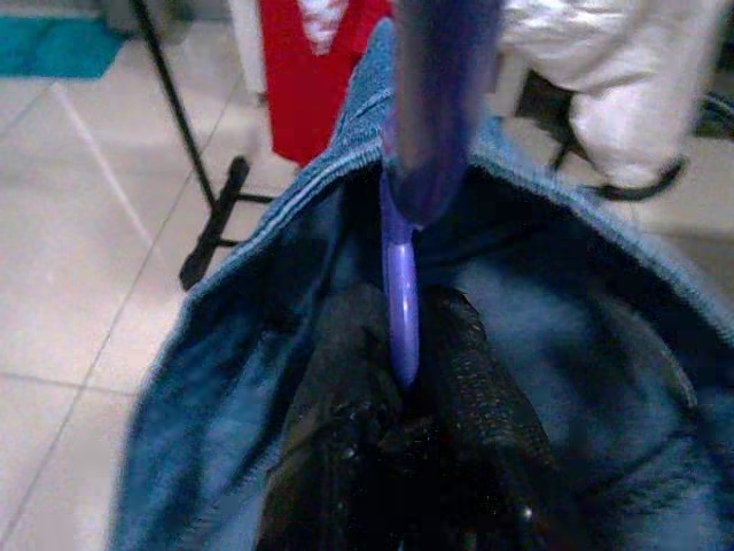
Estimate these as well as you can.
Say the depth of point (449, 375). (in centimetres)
Roughly 6.4 centimetres
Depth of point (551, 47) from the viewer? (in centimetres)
Roughly 56.0 centimetres
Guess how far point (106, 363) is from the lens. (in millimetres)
Roughly 842 millimetres
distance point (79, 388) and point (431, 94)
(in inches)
Roughly 37.1 inches
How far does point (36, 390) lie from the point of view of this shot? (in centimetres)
Roughly 81.6 centimetres
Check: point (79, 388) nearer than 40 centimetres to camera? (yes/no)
No
